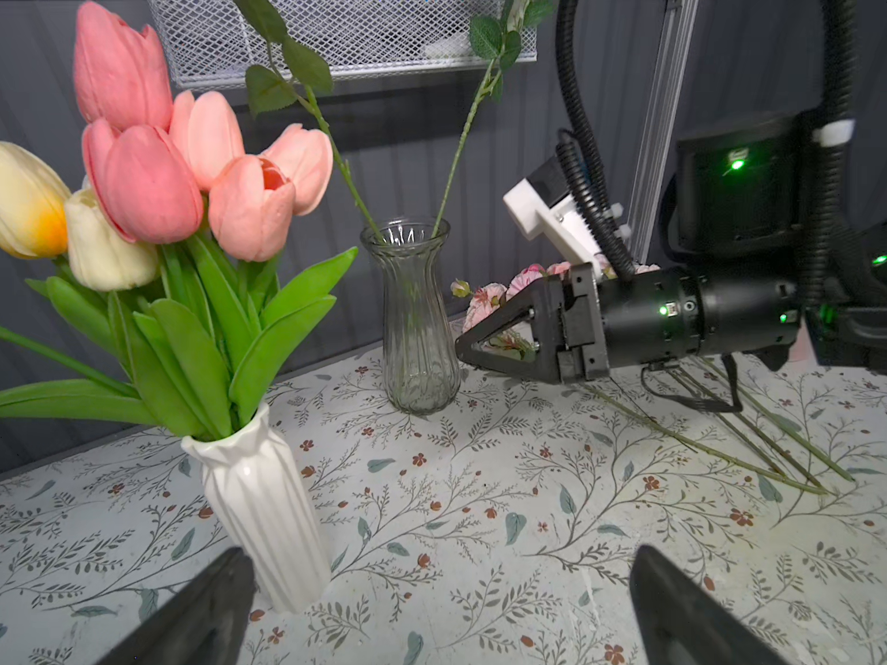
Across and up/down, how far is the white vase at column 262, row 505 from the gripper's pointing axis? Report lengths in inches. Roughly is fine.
left 5 inches and down 4 inches
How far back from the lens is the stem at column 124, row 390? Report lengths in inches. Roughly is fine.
8 inches
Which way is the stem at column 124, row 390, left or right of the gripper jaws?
left
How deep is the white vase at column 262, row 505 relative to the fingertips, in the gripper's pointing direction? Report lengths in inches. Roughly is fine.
5 inches
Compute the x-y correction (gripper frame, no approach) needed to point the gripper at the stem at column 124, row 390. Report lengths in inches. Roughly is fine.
left 7 inches and down 1 inch
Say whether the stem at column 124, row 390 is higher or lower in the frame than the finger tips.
higher
